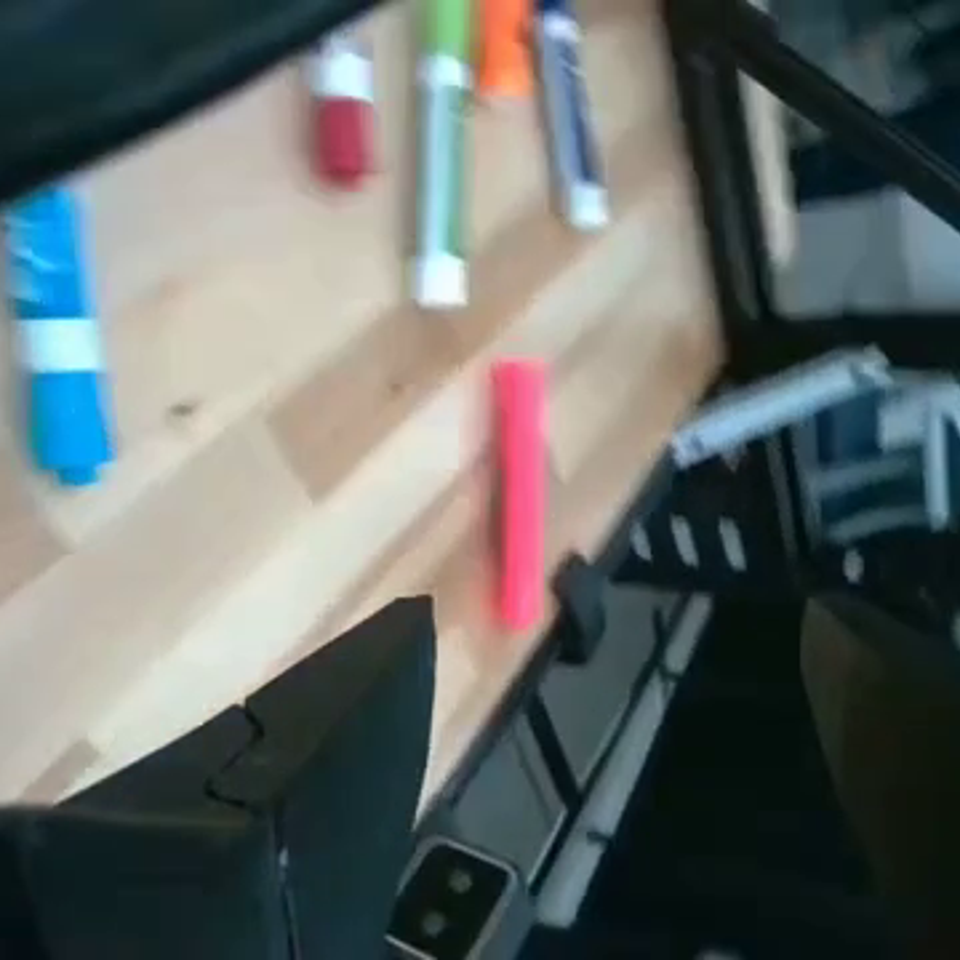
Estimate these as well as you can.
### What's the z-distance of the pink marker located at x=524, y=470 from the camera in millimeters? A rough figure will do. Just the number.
383

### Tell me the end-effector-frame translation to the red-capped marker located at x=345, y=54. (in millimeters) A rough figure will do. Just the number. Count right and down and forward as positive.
[-77, -92, 212]

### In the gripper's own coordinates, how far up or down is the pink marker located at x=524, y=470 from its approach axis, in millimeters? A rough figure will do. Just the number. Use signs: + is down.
68

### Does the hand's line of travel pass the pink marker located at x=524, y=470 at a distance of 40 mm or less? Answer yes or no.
No

